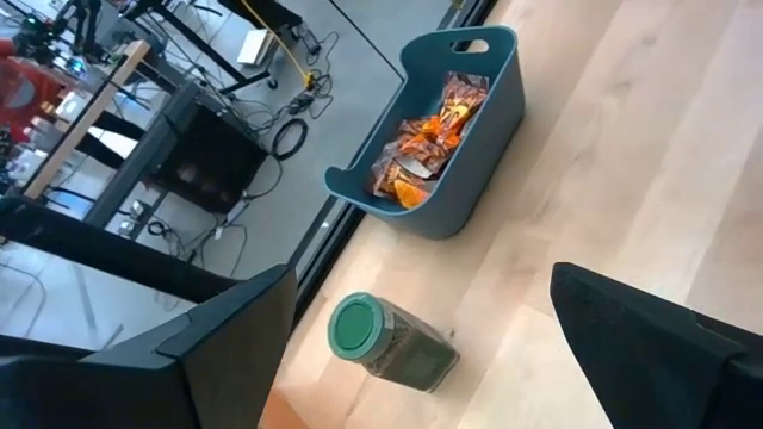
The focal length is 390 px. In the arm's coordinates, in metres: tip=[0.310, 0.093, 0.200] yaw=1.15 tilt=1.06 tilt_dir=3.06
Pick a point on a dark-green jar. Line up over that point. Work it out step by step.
Dark-green jar: at (388, 340)
Where the gripper would land: (560, 403)
Error right in the image ≈ -0.081 m
Error up in the image ≈ 0.031 m
Image right, in the arm's axes = (cos(yaw), sin(yaw)) = (cos(1.15), sin(1.15)) = (0.408, 0.913)
Image up, in the arm's axes = (-sin(yaw), cos(yaw)) = (-0.913, 0.408)
Move = error right × image right + error up × image up = -0.081 × (0.408, 0.913) + 0.031 × (-0.913, 0.408) = (-0.061, -0.061) m
New position = tip + move = (0.310, 0.093) + (-0.061, -0.061) = (0.249, 0.032) m
Distance to move = √((-0.061)² + (-0.061)²) = 0.086 m
Lined up to begin with (within 0.02 m)? 0.086 ≥ 0.02, so no
